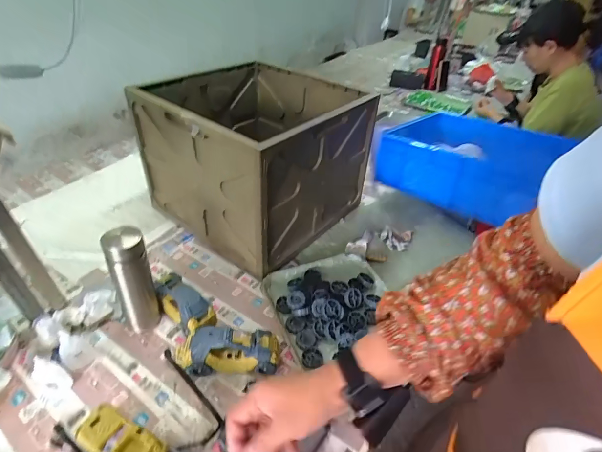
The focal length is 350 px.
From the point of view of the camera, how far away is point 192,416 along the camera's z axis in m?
0.561

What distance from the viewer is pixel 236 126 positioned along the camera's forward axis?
1053 millimetres

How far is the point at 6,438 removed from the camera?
1.745 feet

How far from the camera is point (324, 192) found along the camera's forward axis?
86.7cm

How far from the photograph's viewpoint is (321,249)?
34.64 inches

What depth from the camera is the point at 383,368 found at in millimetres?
357

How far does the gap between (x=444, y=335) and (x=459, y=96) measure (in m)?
1.535

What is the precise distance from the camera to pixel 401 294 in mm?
397

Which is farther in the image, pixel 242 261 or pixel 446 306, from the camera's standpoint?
pixel 242 261

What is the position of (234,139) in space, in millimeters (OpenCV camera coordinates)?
(-114, -149, 599)

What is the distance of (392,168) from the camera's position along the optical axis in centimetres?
89.3

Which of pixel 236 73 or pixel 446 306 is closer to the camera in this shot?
pixel 446 306

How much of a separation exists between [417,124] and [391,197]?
218mm

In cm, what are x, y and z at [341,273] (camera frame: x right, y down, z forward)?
(9.5, 11.1, 82.2)

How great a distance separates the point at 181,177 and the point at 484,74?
1639 mm

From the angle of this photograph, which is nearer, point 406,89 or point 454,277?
point 454,277

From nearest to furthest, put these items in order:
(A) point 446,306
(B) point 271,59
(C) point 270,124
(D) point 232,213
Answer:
(A) point 446,306 < (D) point 232,213 < (C) point 270,124 < (B) point 271,59

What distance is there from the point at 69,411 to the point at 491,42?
2.535 meters

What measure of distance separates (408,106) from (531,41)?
1.508 feet

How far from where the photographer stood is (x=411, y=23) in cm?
212.5

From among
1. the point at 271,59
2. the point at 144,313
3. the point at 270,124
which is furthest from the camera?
the point at 271,59

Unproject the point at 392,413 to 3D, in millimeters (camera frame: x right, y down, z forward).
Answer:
(99, 201, 375)

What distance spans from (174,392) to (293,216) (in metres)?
0.402
